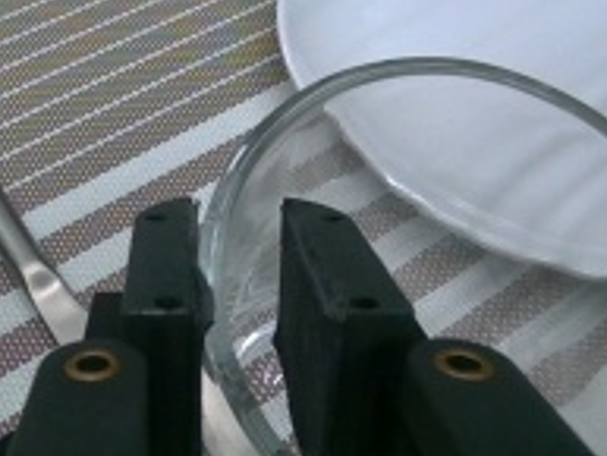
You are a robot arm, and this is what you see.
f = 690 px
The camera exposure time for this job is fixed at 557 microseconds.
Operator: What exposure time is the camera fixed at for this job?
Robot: The camera exposure time is fixed at 557 microseconds.
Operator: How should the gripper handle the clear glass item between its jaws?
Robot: Grip its rim gently and evenly so the glass doesn't chip or slip.
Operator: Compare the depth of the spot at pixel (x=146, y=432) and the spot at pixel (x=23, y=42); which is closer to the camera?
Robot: It's the spot at pixel (x=146, y=432).
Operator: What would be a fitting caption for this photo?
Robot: Gripper reaching for a glass bowl's rim
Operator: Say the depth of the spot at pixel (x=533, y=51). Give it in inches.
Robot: It's roughly 10.4 inches from the lens.
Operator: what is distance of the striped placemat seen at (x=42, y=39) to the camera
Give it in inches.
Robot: 9.7 inches or so.
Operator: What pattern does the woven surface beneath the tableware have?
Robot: Stripes
